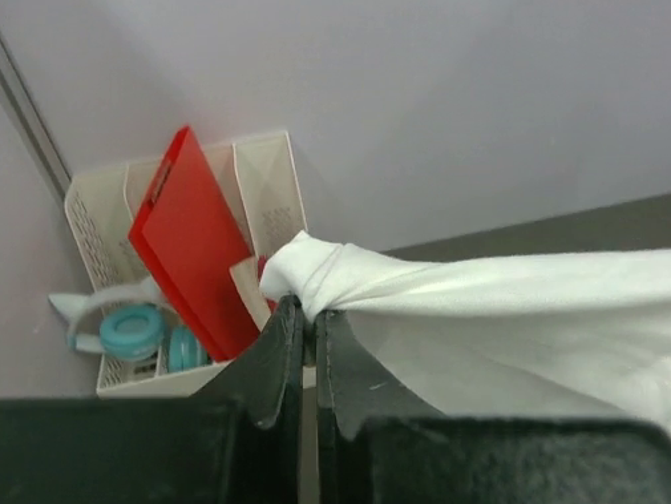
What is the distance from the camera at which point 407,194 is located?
89.4 cm

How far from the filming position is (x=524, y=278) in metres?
0.138

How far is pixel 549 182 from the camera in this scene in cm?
94.0

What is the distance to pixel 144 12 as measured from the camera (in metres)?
0.629

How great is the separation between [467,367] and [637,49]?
0.845 metres

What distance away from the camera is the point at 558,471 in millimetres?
32

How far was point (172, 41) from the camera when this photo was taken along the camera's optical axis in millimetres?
658

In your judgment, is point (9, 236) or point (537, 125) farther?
point (537, 125)

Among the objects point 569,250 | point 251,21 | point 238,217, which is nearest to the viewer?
point 251,21

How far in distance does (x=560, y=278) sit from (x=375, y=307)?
4.9cm

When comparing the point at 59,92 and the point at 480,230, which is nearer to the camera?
the point at 59,92

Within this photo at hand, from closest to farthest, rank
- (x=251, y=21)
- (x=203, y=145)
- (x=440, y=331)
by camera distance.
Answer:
(x=440, y=331) → (x=251, y=21) → (x=203, y=145)

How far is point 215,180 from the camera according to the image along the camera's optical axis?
78.8 cm

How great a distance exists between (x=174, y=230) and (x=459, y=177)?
0.494 m

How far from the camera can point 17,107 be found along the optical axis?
652 millimetres

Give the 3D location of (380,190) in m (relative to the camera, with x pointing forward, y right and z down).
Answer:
(0.879, 0.075, -0.103)

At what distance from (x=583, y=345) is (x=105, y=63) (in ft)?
2.245

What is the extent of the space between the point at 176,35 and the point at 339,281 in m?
0.630

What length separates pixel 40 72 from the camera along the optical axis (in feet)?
2.126

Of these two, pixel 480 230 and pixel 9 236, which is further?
pixel 480 230

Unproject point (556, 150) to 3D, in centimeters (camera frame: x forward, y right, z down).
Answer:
(89.7, 37.5, -17.2)

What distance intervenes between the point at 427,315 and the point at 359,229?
2.563 feet

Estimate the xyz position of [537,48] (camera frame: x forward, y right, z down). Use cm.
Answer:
(76.9, 29.7, -29.9)
